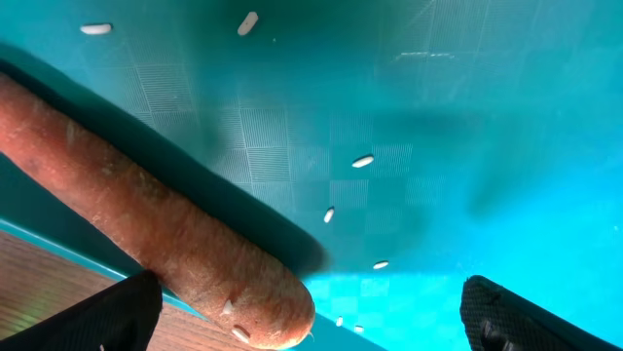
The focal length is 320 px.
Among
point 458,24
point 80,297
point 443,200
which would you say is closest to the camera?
point 458,24

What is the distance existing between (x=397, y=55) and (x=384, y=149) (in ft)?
0.091

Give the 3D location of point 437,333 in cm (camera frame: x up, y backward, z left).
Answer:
(-7.8, -15.7, -6.3)

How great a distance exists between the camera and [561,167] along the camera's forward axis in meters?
0.103

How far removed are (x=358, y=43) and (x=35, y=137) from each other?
86mm

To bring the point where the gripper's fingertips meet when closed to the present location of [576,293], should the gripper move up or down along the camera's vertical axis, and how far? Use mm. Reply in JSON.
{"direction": "down", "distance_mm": 19}

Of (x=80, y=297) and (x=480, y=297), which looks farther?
(x=80, y=297)

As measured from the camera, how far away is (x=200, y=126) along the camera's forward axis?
0.092 metres

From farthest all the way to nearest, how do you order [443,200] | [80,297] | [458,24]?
1. [80,297]
2. [443,200]
3. [458,24]

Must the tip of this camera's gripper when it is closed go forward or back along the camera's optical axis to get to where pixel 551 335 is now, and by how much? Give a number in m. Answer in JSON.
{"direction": "back", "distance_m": 0.034}

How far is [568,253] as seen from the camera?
12.6 centimetres

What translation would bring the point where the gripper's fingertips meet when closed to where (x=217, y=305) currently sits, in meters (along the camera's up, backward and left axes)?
(-0.006, -0.001, 0.028)

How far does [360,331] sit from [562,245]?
0.094m

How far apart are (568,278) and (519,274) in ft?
0.077

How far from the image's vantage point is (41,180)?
84mm

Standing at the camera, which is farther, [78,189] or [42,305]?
[42,305]

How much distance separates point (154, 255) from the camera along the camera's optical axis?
0.090 metres

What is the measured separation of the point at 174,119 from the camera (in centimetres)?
9.0

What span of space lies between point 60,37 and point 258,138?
54 millimetres

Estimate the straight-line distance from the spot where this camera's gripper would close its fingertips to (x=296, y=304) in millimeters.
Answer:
18

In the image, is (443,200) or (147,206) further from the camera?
(443,200)

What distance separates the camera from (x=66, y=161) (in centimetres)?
8.3

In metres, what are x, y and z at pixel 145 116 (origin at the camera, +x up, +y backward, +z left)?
(0.017, -0.090, 0.048)

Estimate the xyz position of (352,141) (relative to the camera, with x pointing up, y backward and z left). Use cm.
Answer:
(1.0, -9.6, -1.2)

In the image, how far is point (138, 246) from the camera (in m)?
0.089

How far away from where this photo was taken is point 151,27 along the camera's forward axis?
3.03 inches

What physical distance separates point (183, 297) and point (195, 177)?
0.122 feet
